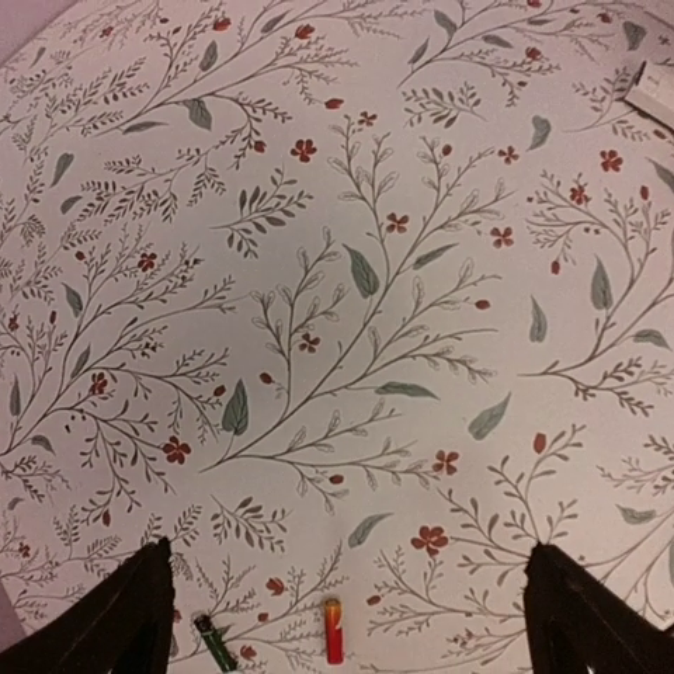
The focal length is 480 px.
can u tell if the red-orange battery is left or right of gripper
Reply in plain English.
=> Left, judging by the image.
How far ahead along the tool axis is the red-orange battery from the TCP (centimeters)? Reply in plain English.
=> 9.3 cm or so.
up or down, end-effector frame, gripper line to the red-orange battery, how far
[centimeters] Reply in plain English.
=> 16.6 cm down in the wrist view.
